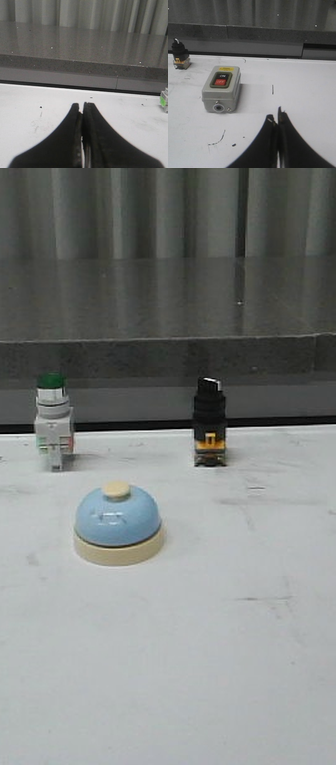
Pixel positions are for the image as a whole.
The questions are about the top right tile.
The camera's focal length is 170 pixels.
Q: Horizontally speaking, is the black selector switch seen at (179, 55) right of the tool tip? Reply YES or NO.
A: NO.
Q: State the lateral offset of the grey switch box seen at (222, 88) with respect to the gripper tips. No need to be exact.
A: Left by 4 in.
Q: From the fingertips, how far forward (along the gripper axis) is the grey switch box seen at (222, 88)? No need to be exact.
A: ~7 in.
